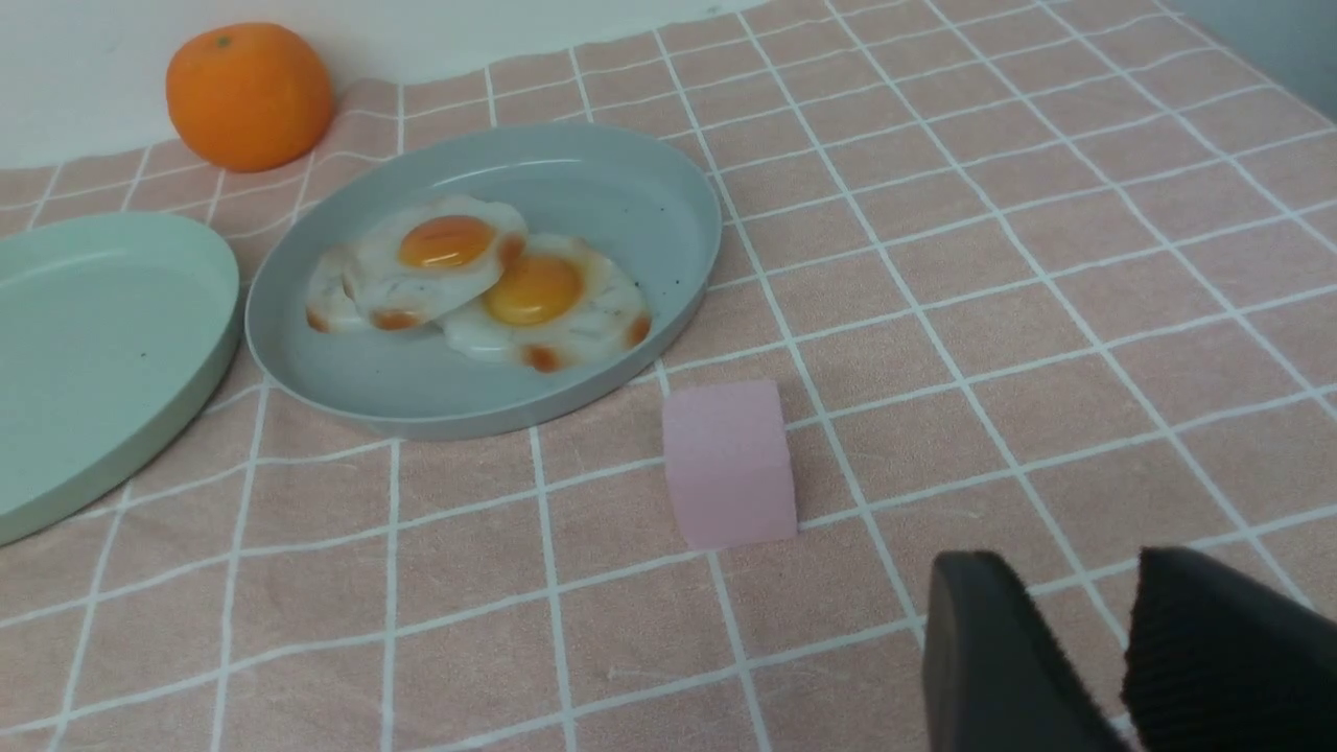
i wonder if the pink block is wider than 3in
Yes or no? Answer: no
What's the distance from my viewpoint to the pink block in inches? Answer: 10.5in
